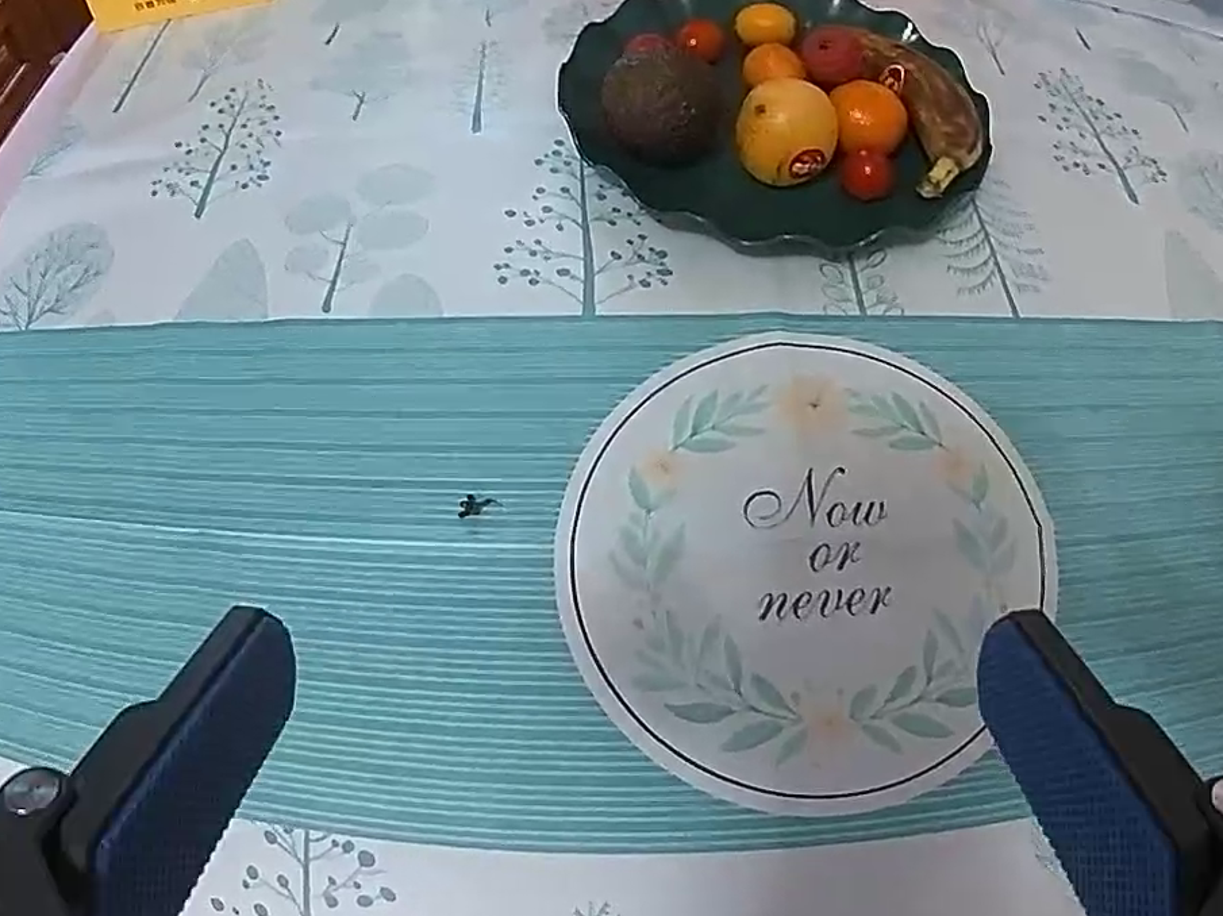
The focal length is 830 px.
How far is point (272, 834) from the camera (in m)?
0.254
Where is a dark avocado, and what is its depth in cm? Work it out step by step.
Position in the image: (657, 99)
Edge pixels: (602, 106), (722, 106)
Apparent span = 722 - 602 = 120 px
Physical span: about 5.9 cm
Distance = focal length * physical span / apparent span = 830 * 5.9 / 120 = 40.8 cm
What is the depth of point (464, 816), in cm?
26.1
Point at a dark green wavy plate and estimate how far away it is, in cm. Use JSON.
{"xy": [710, 196], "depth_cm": 41.0}
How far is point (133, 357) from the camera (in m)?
0.372
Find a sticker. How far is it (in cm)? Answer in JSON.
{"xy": [792, 531], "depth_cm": 31.9}
